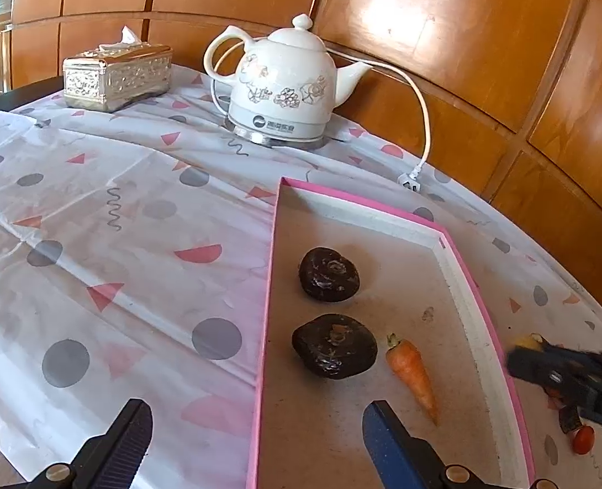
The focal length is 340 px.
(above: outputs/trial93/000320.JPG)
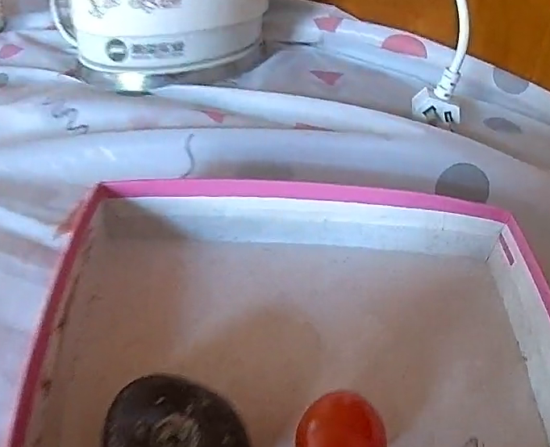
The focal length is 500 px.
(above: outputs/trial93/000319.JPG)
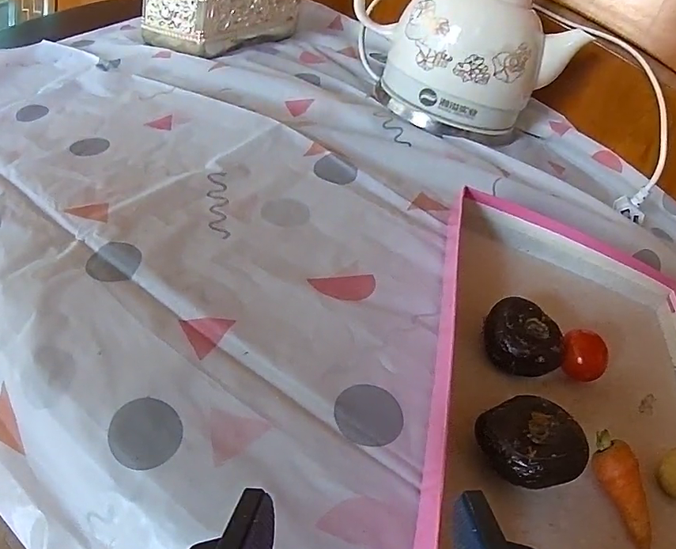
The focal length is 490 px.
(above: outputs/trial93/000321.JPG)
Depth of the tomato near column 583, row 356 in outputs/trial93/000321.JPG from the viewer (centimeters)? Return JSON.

{"answer_cm": 23.1}

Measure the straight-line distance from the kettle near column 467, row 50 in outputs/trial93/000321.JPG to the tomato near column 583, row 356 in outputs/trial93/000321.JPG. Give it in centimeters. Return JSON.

{"answer_cm": 29.9}

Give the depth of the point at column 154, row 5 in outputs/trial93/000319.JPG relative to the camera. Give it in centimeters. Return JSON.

{"answer_cm": 30.3}

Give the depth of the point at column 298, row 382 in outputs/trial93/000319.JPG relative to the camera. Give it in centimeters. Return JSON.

{"answer_cm": 16.9}

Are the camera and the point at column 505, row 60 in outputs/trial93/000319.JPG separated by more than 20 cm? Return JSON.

{"answer": true}

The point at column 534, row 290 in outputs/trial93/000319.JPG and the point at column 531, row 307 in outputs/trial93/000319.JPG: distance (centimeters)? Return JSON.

{"answer_cm": 0.8}

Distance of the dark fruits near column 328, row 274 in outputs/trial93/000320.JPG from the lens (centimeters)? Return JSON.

{"answer_cm": 23.9}

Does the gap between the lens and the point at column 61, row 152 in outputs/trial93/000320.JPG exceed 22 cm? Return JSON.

{"answer": true}

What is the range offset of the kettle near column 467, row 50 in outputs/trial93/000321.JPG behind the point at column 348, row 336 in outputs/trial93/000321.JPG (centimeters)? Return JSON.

{"answer_cm": 16.5}

